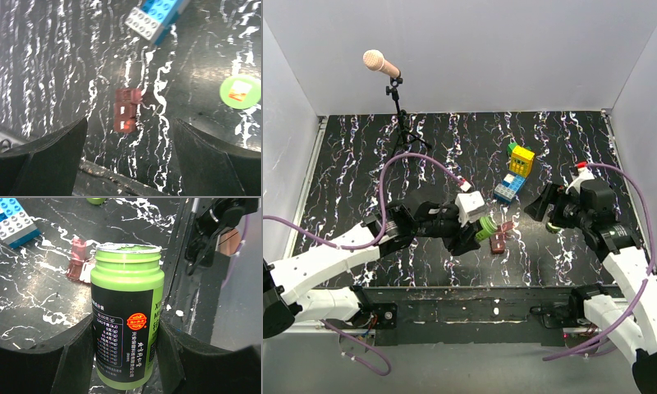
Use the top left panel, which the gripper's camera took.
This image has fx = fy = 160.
1. After going 5 centimetres forward, am I still short of the box at pixel <125, 110>? Yes or no?
Yes.
2. Measured only along the gripper's pointing direction, how far away from the fingertips is the round green cap at pixel <241, 90>? Tell me briefly.
8.0 centimetres forward.
3. gripper has to go left to reach the round green cap at pixel <241, 90>? Yes or no?
No.
4. lateral offset of the box at pixel <125, 110> from the gripper fingers? Tell me briefly.
Estimate: 0.8 centimetres left.
